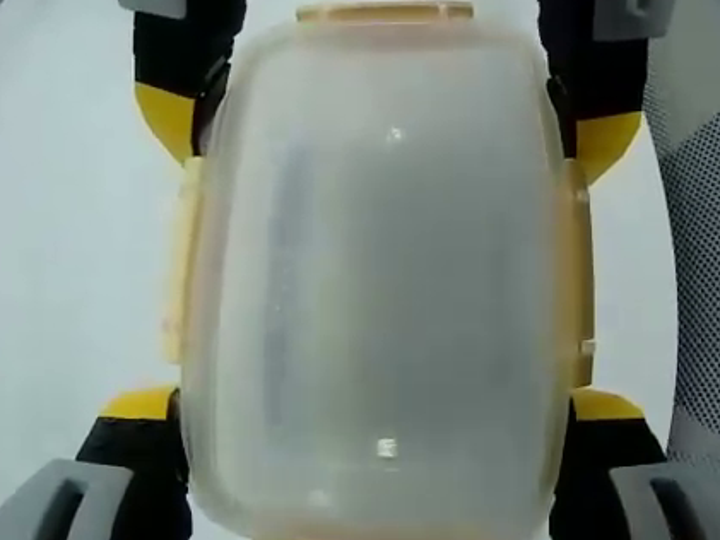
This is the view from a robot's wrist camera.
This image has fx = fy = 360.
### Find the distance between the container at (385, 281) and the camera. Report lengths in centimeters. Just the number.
14.6

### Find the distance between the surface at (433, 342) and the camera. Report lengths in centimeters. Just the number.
14.1

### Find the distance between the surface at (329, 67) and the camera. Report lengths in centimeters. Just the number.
15.3

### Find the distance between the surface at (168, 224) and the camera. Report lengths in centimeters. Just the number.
18.2

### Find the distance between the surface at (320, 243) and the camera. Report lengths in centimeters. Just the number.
14.9

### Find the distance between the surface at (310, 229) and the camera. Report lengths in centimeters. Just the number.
15.0

